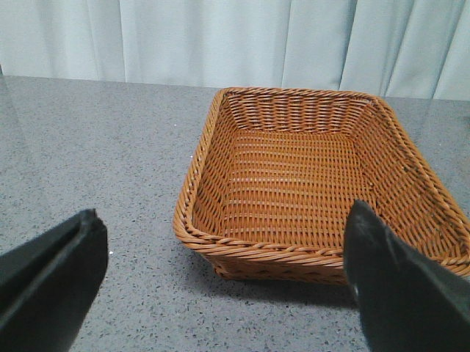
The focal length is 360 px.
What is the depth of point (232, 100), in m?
0.542
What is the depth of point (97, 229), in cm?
9.2
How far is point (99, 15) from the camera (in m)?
0.667
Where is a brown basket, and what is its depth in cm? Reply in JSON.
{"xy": [308, 182], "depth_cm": 44.0}
